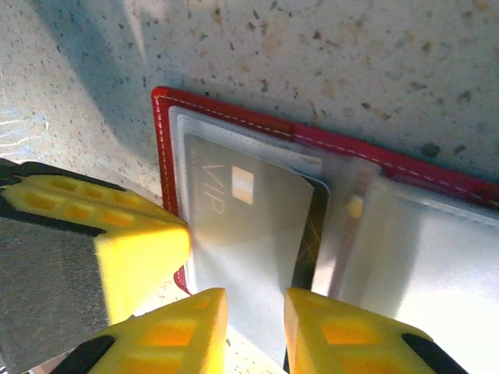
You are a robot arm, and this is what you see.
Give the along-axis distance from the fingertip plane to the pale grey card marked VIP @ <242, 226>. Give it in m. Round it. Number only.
0.02
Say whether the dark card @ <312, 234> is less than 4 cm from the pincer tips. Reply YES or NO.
YES
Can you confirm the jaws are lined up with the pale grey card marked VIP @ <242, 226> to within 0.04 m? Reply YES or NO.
YES
